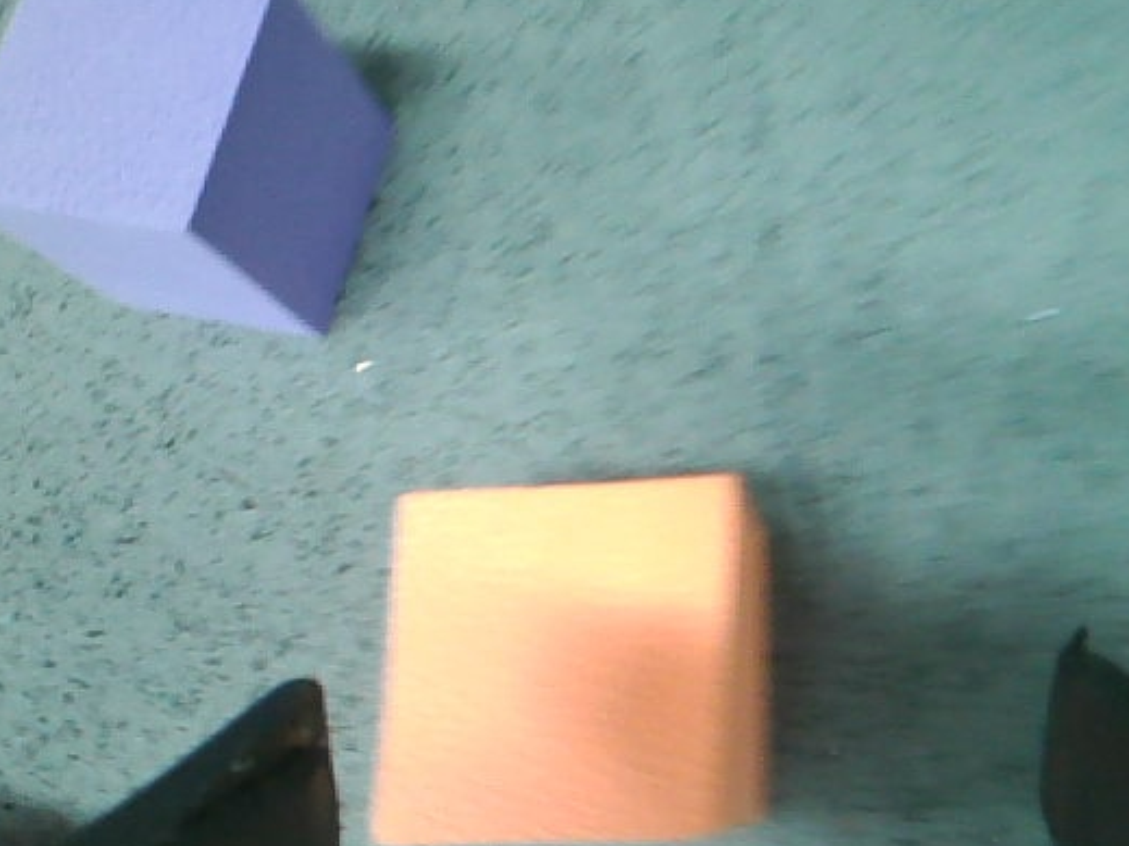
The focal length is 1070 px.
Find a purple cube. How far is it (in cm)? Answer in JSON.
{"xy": [185, 148], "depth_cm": 21.8}
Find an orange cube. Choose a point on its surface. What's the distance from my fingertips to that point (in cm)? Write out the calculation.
Where the fingertips would meet: at (697, 745), depth ≈ 11.7 cm
Orange cube: at (577, 699), depth ≈ 17.7 cm
Forward = object depth - fingertip depth = 17.7 - 11.7 = 6.0 cm
Right of the fingertips ≈ -1.8 cm
Down from the fingertips ≈ 0.9 cm
Straight-line distance = sqrt(forward^2 + right^2 + down^2) = sqrt(6.0^2 + (-1.8)^2 + 0.9^2) = 6.3 cm
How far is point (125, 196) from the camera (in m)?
0.218
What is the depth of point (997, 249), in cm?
25.1
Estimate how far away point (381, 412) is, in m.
0.263
